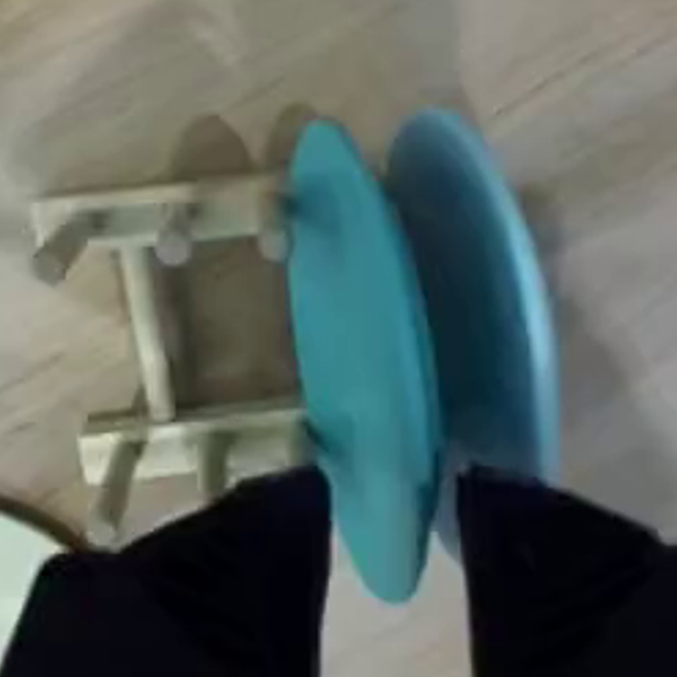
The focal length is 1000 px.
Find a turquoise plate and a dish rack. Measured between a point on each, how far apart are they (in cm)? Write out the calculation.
Turquoise plate: pixel (360, 390), depth ≈ 23.1 cm
Dish rack: pixel (149, 333), depth ≈ 28.5 cm
Gap across the image ≈ 6.4 cm
Depth gap = 28.5 − 23.1 = 5.4 cm
Total distance = √(gap across the image² + depth gap²) = √(6.4² + 5.4²) = 8.4 cm
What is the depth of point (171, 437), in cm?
29.1
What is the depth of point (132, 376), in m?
0.30
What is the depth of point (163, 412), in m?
0.29
